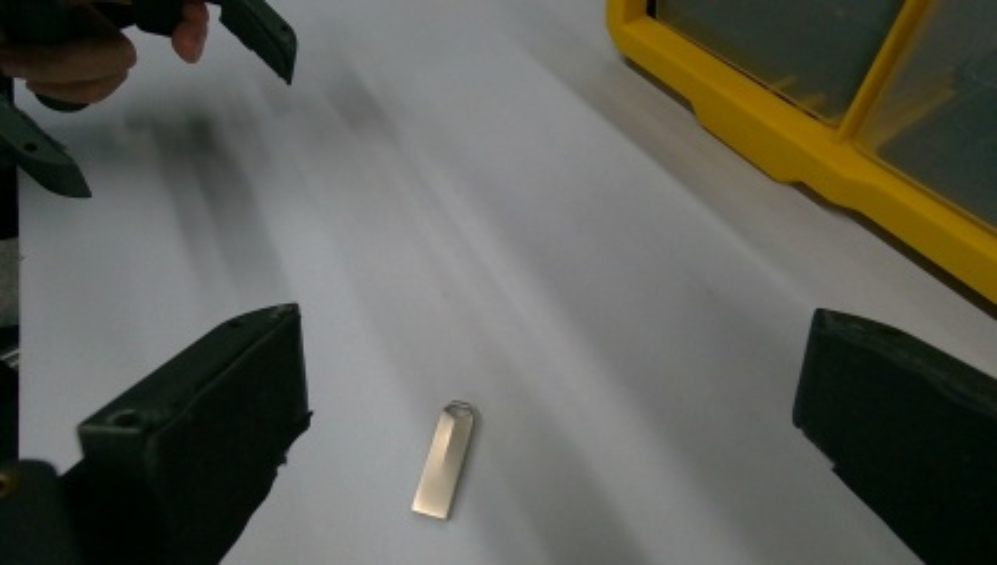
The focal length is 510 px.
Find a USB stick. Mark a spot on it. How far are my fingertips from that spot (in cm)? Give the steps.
Where the fingertips would meet: at (538, 312), depth: about 11.2 cm
USB stick: at (447, 460), depth: about 17.4 cm
Ahead = object depth - fingertip depth = 17.4 - 11.2 = 6.2 cm
Right of the fingertips: about -2.6 cm
Down from the fingertips: about 5.4 cm
Straight-line distance = sqrt(ahead^2 + right^2 + down^2) = sqrt(6.2^2 + (-2.6)^2 + 5.4^2) = 8.6 cm
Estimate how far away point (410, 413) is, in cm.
18.7
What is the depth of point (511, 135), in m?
0.27
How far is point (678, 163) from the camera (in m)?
0.24
